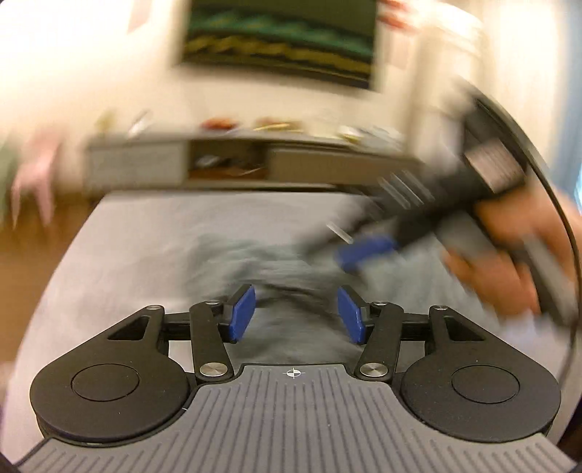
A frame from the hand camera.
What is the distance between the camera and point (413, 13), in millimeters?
1619 millimeters
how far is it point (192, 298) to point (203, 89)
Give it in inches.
66 inches
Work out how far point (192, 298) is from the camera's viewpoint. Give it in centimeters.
32 centimeters
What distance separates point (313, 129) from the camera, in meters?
1.80 meters
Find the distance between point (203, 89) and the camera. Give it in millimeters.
1558 millimeters
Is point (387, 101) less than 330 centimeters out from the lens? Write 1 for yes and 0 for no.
1
